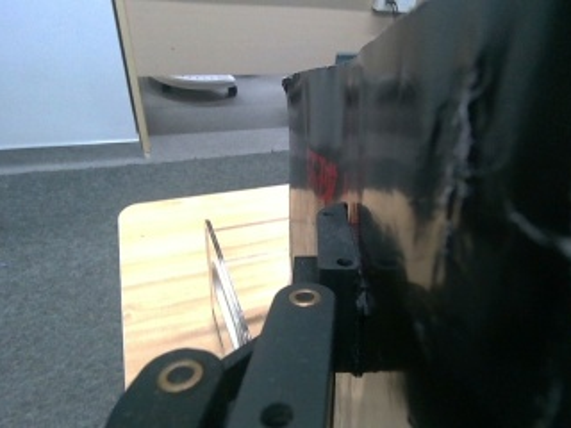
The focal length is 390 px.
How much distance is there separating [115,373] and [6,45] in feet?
3.477

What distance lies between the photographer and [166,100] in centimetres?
198.9

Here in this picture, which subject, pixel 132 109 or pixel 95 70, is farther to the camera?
pixel 132 109

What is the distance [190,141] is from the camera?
68.15 inches

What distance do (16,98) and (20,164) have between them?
0.257 m

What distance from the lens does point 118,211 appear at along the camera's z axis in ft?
4.522

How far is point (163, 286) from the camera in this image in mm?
430

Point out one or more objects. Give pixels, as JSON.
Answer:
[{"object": "magazine", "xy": [495, 222]}, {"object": "thin clear pane", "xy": [227, 295]}]

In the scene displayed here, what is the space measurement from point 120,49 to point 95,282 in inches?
31.11

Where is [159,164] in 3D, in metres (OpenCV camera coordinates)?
(-0.497, -0.196, 1.589)

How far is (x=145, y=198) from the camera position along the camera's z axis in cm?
143.3

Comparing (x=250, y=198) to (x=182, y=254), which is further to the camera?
(x=250, y=198)

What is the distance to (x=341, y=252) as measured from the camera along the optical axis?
0.287ft

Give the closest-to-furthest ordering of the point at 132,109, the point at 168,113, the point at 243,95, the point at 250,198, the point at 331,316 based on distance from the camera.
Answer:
the point at 331,316 → the point at 250,198 → the point at 132,109 → the point at 168,113 → the point at 243,95

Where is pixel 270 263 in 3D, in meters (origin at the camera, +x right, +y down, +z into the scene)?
(-0.017, 0.058, 0.465)

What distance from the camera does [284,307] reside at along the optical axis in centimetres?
7.1

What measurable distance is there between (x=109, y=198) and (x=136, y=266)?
107.9 centimetres

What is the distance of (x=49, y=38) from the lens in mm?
1287
